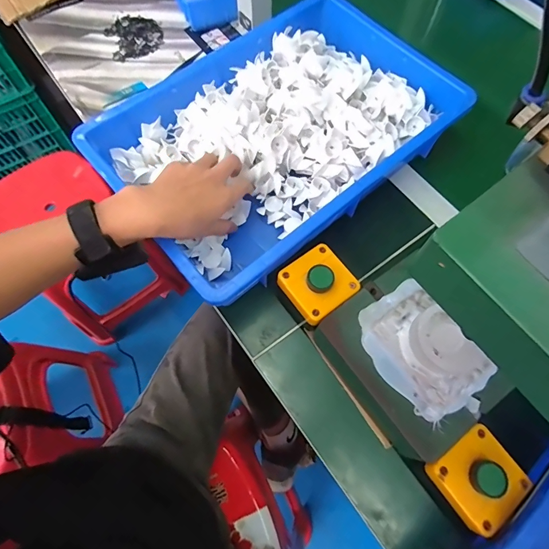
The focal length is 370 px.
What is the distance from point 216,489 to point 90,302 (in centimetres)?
100.4

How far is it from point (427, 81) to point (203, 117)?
12.22 inches

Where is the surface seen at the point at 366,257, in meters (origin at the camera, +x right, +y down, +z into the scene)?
(0.117, -0.022, 0.466)

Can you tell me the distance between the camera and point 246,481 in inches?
24.73

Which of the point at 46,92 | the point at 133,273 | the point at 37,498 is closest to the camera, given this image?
the point at 37,498

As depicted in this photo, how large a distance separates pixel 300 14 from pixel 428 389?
54.4 cm

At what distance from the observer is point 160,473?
43.8 centimetres

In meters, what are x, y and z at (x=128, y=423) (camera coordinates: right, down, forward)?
(-0.218, 0.222, 0.551)

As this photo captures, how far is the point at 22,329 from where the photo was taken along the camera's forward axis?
3.039 ft

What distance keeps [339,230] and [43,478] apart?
428 millimetres

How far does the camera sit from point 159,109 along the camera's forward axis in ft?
1.60

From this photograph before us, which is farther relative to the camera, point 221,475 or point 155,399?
point 221,475

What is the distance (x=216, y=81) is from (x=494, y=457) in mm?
551

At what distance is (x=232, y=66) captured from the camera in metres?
0.52

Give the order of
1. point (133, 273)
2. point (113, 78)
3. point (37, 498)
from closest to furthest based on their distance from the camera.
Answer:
1. point (37, 498)
2. point (113, 78)
3. point (133, 273)

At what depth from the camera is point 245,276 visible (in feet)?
1.23

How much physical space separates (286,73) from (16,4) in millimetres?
589

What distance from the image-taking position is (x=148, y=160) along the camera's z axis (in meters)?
0.48

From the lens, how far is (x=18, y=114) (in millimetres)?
1081

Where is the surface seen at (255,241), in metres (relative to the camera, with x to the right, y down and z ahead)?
(-0.025, -0.043, 0.476)

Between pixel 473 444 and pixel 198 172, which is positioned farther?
pixel 198 172

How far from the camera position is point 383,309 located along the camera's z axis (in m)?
0.37

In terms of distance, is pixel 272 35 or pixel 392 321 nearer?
pixel 392 321
